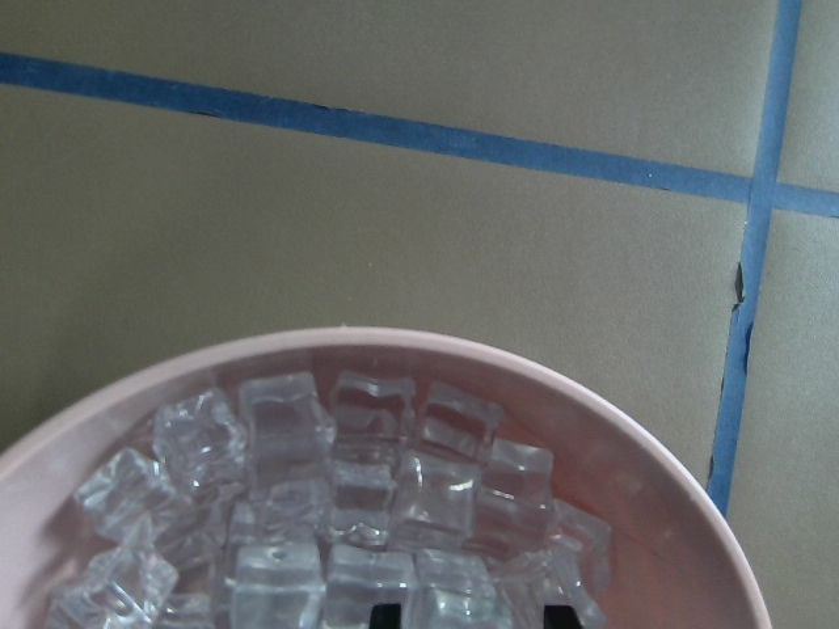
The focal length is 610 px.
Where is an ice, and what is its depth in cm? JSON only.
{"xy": [365, 579], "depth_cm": 16.4}
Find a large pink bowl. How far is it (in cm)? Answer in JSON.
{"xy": [679, 566], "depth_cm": 15.8}
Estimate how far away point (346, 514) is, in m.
0.170
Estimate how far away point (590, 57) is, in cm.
22.4
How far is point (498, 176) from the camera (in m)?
0.221
